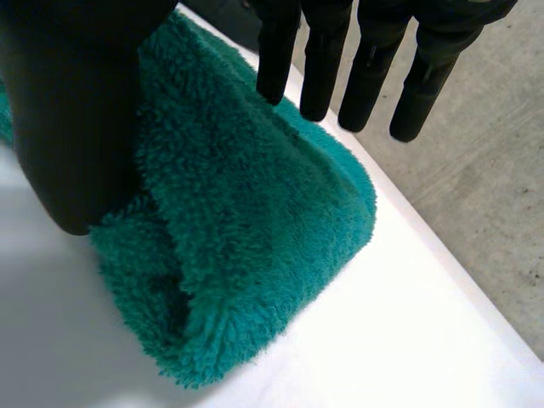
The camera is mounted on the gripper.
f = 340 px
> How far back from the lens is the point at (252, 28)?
48.3 cm
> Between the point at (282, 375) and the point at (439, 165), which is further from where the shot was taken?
the point at (439, 165)
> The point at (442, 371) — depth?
22.6 cm
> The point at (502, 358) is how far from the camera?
35.2 cm
